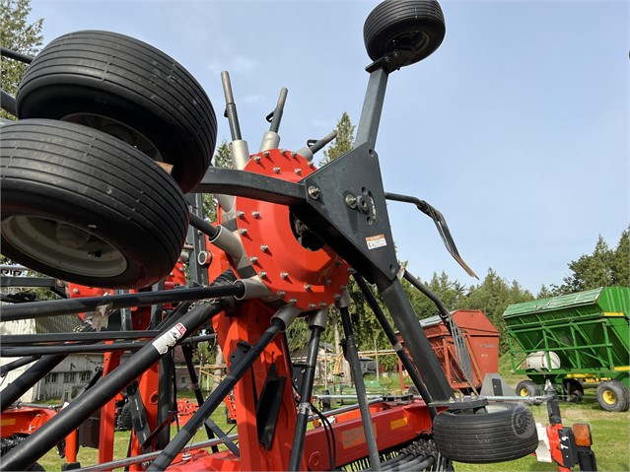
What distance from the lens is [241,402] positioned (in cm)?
243

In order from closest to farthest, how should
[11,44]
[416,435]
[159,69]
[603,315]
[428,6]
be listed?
[159,69]
[428,6]
[416,435]
[603,315]
[11,44]

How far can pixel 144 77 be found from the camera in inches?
56.7

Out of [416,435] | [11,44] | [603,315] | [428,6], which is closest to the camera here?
[428,6]

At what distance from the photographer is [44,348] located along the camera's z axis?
2166mm

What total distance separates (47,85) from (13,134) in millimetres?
229

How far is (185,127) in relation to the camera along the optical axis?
1.51 m

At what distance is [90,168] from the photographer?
4.14 ft

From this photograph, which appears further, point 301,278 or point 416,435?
point 416,435

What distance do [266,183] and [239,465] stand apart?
1565mm

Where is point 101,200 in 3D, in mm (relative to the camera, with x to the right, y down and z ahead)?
(-583, -97, 1256)

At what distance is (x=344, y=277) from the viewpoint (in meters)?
2.96

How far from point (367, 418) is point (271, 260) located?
3.42 feet

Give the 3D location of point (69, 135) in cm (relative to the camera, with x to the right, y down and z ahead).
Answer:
(-68, -28, 128)

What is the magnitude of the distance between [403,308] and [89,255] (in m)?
1.64

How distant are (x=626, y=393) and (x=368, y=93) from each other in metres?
11.4

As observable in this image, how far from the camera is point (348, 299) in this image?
3.01 metres

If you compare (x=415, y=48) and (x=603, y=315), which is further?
(x=603, y=315)

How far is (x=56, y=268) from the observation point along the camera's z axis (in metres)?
1.63

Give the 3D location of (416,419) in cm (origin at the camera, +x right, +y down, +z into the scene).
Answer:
(84, 151, 380)

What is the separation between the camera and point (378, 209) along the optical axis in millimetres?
2625

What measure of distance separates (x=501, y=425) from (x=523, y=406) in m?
0.34
